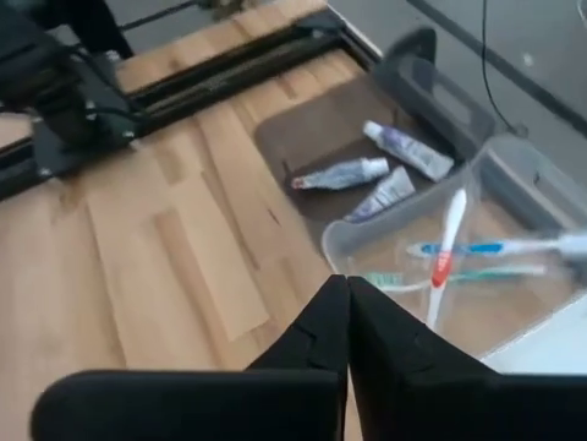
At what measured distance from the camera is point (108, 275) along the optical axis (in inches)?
16.49

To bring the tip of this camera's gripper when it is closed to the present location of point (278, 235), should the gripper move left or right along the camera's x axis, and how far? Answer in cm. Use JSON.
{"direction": "left", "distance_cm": 3.1}

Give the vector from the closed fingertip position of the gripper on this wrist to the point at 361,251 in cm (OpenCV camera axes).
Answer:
(4.8, 1.0, 26.2)

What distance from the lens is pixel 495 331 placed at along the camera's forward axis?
1.050 ft

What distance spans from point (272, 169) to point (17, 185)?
316 millimetres

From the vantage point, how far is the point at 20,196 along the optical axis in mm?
503

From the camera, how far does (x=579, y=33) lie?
1.707 meters

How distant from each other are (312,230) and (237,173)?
12.3 centimetres

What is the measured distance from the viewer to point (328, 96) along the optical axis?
1.652 feet

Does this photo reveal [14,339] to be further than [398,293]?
Yes

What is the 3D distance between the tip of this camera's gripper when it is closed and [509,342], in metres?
0.265

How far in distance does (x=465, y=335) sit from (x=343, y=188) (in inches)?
7.26

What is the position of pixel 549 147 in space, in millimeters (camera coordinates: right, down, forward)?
(947, -269, 1403)

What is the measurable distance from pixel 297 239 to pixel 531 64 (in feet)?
5.792

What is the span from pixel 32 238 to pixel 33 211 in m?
0.041

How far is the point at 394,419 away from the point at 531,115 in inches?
69.53

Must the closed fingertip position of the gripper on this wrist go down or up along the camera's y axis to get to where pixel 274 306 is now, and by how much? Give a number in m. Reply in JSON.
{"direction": "down", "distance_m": 0.061}

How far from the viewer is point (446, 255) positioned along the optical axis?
0.327 metres

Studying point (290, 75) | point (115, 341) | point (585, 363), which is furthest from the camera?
point (290, 75)

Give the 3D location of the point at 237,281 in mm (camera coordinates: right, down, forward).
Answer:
(-53, 59, 389)

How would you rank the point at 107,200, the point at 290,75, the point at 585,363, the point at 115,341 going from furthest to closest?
the point at 290,75 → the point at 107,200 → the point at 115,341 → the point at 585,363

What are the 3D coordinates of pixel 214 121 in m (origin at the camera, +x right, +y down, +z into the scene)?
(-0.101, -0.127, 0.518)

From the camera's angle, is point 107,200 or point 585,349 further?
point 107,200

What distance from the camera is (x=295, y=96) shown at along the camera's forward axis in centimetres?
51.9

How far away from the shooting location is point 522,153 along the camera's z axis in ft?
1.068

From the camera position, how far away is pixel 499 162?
0.348 m
